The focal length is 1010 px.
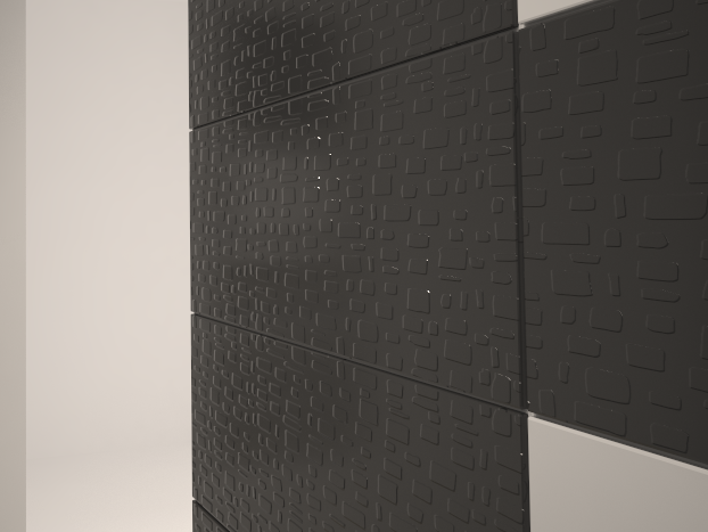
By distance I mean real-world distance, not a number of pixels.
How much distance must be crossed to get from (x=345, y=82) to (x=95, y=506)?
3964 millimetres

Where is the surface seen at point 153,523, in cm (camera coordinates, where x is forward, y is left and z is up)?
(434, 85, -108)

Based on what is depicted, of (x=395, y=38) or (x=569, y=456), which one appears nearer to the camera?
(x=569, y=456)

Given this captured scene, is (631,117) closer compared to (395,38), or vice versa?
(631,117)

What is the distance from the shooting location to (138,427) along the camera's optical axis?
5.74 m

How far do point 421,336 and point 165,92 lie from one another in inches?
200

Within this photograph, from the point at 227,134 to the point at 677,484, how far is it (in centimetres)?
90

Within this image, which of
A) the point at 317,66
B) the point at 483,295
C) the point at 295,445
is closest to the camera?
the point at 483,295

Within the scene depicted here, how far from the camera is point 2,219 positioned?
254cm

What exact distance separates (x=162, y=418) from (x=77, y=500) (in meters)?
1.13

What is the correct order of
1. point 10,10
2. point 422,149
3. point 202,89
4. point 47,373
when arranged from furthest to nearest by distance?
point 47,373
point 10,10
point 202,89
point 422,149

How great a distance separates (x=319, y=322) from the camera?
1.09m

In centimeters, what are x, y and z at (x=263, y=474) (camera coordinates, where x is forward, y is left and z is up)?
(127, 11, -25)

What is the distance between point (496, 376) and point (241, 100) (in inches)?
25.9

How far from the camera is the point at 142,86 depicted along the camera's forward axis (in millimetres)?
5662

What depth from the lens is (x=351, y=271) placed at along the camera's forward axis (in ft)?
3.31

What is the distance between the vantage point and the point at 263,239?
1243 mm

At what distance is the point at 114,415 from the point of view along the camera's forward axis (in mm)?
5683

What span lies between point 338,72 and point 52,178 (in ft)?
15.6

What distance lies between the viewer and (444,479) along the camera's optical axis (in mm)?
855

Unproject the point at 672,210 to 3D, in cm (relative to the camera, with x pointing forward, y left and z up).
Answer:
(59, -19, 3)

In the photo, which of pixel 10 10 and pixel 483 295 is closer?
pixel 483 295

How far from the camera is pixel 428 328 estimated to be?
869 mm
